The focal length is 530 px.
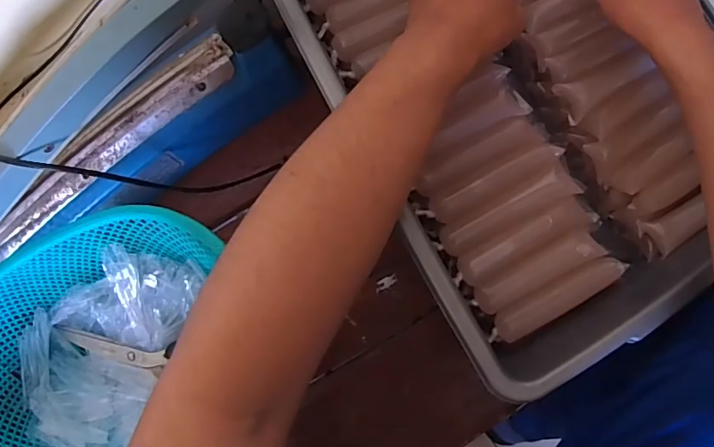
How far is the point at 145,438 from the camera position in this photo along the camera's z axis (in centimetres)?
21.0

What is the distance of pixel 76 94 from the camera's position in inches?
11.80

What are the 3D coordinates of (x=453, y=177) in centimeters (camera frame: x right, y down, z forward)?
(7.0, -3.3, 37.7)

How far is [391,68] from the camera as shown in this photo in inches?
11.79

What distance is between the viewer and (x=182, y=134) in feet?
1.34

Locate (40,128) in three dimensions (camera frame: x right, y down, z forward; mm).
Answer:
(-216, -61, 305)

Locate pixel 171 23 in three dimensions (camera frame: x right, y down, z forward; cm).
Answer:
(-12.1, -12.5, 30.3)

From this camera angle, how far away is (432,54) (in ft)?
0.98

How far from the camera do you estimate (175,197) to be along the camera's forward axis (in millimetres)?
453

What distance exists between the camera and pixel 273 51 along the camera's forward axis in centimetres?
39.3

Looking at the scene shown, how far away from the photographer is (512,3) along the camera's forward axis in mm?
325

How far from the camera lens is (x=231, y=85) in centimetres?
39.8
